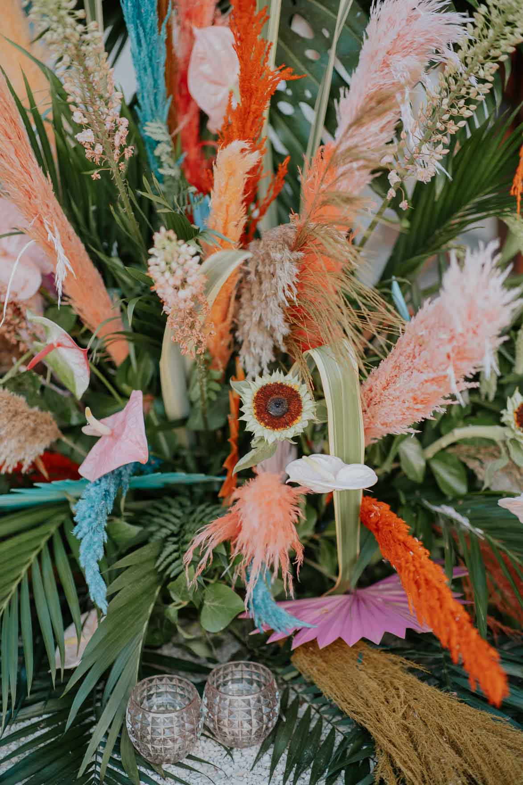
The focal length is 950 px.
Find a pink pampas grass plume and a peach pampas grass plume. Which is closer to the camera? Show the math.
Pink pampas grass plume: pixel (441, 345), depth ≈ 88.7 cm
Peach pampas grass plume: pixel (232, 230), depth ≈ 101.4 cm
Depths: 88.7 < 101.4
Closer to the camera: pink pampas grass plume
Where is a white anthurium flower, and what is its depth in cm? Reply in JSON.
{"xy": [330, 474], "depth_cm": 96.8}
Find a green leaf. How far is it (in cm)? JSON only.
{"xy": [343, 448], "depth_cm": 101.3}
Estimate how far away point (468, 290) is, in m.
0.84
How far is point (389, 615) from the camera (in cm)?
107.3
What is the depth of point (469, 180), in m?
1.17
